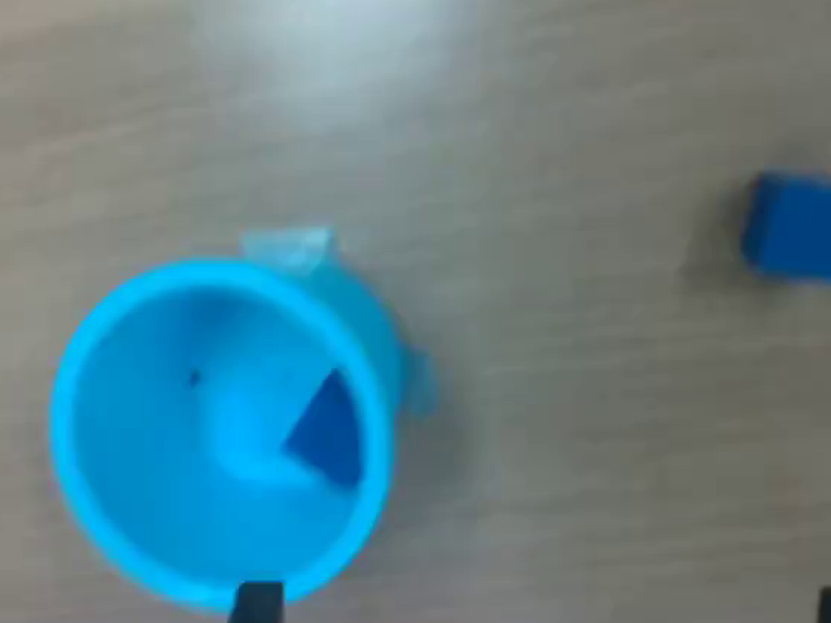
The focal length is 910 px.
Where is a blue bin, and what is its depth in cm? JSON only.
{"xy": [227, 392], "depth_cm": 32.6}
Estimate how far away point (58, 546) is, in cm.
36.1
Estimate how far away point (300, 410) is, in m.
0.321
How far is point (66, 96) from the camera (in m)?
0.322
